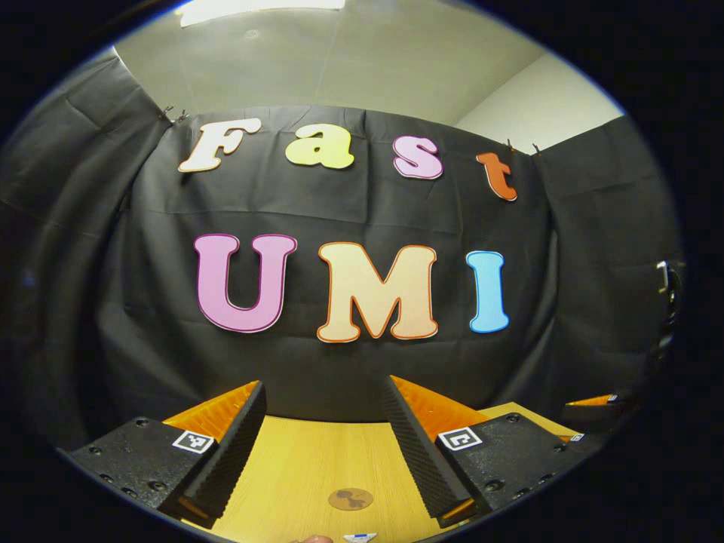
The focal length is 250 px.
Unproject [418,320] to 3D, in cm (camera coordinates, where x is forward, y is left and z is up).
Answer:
(64.2, -15.8, -15.0)

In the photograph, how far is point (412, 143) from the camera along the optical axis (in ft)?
2.567

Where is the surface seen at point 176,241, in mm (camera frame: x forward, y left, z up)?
(558, 544, 107)

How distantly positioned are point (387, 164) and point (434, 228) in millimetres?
302

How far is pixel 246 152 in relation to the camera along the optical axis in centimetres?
68.0

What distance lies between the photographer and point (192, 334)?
1.773 ft

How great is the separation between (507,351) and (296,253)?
0.769m

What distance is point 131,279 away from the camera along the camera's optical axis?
506 mm

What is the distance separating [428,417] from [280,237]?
598mm

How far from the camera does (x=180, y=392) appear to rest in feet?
1.653

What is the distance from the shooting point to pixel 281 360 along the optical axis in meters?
0.578

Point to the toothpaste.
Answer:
(360,537)

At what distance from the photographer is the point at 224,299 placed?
0.563 metres

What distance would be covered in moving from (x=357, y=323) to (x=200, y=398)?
57.1 centimetres

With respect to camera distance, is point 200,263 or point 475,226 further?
point 475,226

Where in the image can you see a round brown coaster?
[350,498]

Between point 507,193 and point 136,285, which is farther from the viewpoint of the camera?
point 507,193

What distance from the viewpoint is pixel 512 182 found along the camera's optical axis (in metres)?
0.773

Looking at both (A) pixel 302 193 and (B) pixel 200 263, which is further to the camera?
(A) pixel 302 193
